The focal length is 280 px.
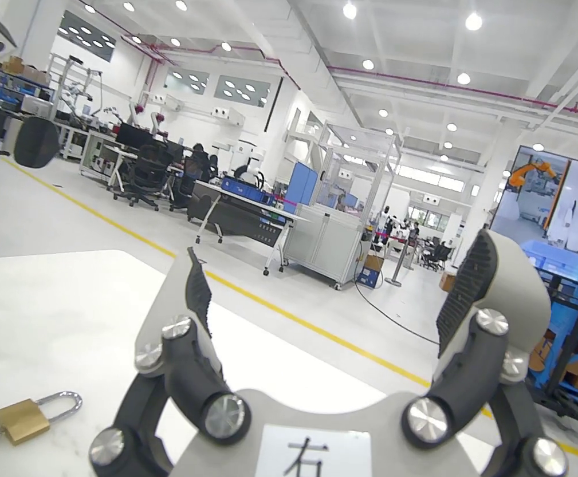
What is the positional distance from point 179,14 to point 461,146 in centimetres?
607.5

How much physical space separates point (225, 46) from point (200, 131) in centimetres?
188.5

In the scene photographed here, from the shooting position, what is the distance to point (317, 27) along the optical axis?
166.30 inches

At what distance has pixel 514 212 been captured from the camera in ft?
5.171

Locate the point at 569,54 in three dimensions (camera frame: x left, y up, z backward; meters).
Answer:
(-3.466, 2.297, -2.766)

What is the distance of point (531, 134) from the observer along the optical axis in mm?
4227

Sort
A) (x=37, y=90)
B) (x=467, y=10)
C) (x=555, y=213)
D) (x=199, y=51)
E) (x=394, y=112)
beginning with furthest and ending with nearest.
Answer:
(x=199, y=51)
(x=394, y=112)
(x=37, y=90)
(x=467, y=10)
(x=555, y=213)

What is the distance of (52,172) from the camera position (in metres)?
4.191

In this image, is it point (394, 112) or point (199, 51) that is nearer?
point (394, 112)

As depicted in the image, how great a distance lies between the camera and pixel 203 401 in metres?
0.066

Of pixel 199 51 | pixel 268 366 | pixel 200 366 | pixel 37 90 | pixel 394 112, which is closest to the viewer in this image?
pixel 200 366

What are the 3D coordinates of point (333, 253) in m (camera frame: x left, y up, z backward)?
(-0.556, -0.163, -3.269)

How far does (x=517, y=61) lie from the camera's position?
3.225m

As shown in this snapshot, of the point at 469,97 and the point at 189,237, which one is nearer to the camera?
the point at 189,237

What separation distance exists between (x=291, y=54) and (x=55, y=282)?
17.006ft

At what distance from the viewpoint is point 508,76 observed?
3525mm

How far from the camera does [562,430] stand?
151.1cm

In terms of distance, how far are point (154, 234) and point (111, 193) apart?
1751 millimetres

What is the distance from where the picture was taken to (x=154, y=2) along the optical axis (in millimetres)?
4675

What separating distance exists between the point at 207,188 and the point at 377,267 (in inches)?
101.14

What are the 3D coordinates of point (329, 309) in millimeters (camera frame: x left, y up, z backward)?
(-399, -660, -2586)

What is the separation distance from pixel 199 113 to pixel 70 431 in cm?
703.2

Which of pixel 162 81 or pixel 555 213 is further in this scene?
pixel 162 81
